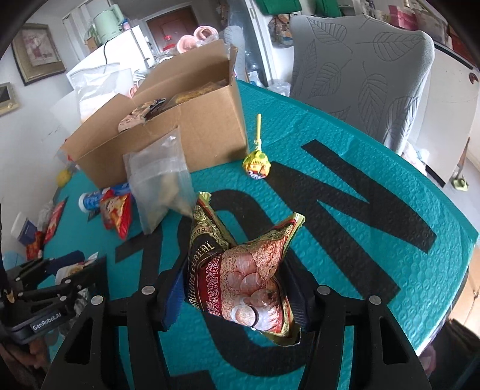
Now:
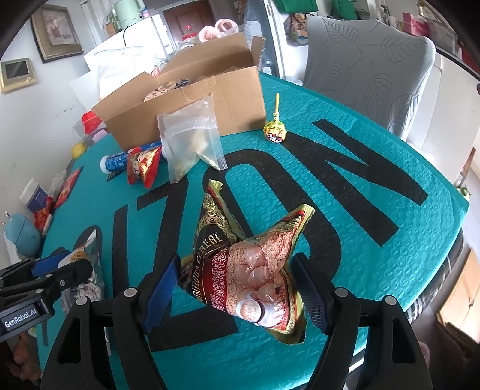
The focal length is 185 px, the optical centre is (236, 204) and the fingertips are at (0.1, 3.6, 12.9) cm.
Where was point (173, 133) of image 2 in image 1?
[140, 179]
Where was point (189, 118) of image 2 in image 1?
[155, 161]
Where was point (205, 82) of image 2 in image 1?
[170, 113]
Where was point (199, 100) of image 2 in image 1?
[165, 134]
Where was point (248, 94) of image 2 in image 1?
[222, 122]
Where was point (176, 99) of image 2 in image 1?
[141, 135]
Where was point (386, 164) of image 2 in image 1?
[390, 200]
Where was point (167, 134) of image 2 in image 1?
[134, 180]
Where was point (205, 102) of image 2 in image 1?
[172, 137]
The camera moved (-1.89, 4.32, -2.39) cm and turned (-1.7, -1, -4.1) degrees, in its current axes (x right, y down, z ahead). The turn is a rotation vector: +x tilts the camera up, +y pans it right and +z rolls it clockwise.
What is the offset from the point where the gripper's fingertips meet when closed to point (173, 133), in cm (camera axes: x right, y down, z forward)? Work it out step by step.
Match in image 1: (140, 179)
Lens distortion: too large to triangulate
Depth ≈ 18.3 cm
Right of the camera ≈ -6.8 cm
Down from the camera ≈ -7.8 cm
Offset = (right, down, depth) − fingertips = (-6.8, -7.8, 18.3) − (0.1, 3.6, 12.9) = (-6.9, -11.4, 5.4) cm
If I closed now, would that point be between the fingertips? no
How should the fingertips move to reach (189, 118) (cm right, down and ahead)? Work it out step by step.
Match in image 1: (155, 161)
Lens distortion: too large to triangulate
Depth ≈ 18.2 cm
Right of the camera ≈ -5.1 cm
Down from the camera ≈ -9.4 cm
Offset = (right, down, depth) − fingertips = (-5.1, -9.4, 18.2) − (0.1, 3.6, 12.9) = (-5.2, -13.0, 5.3) cm
If I closed now, would that point be between the fingertips? no
